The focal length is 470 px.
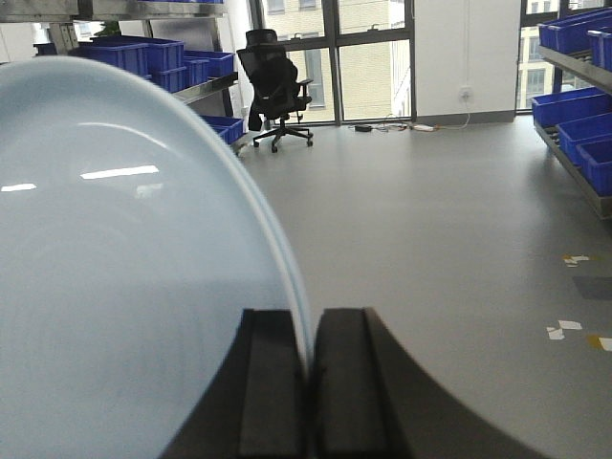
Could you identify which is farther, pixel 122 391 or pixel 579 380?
pixel 579 380

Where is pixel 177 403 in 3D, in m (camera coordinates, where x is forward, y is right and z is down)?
(0.152, -0.042, 0.061)

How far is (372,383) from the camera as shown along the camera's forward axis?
0.09m

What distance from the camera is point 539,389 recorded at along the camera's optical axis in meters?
1.41

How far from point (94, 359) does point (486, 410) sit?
1426 mm

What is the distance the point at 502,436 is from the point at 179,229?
0.374 feet

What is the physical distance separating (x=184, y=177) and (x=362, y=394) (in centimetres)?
9.8

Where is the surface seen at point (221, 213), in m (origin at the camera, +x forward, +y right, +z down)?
(0.158, -0.029, 0.000)

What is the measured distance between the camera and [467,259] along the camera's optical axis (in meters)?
2.17

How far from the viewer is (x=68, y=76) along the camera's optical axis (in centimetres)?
15.5

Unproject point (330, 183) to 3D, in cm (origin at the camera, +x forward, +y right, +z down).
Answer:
(339.1, 15.3, -21.5)

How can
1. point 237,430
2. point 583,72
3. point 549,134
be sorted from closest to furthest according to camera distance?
1. point 237,430
2. point 583,72
3. point 549,134

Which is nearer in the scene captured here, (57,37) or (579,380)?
(579,380)

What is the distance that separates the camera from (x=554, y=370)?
147.3 cm

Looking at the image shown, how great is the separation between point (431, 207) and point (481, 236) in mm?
452

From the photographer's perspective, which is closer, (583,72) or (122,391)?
(122,391)

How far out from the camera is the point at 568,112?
3.33 m

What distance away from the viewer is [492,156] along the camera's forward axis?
11.676 ft

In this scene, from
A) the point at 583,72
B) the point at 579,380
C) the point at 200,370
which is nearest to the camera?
the point at 200,370

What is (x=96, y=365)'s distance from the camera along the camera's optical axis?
0.16m

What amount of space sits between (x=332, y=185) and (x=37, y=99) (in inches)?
124.84

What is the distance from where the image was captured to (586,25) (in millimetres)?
2763

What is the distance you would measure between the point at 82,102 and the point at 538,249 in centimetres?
233.1
